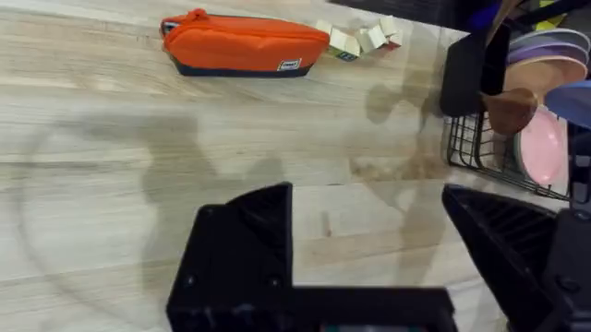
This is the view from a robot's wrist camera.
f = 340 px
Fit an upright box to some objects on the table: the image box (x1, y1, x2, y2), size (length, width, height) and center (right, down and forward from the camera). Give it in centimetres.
orange pencil case: [161, 9, 330, 77]; [21.5, 6.3, 9.5]; [-7.1, -16.4, 47.4] cm
small wooden block: [356, 25, 387, 53]; [3.8, 3.1, 6.1]; [11.9, -21.4, 58.6] cm

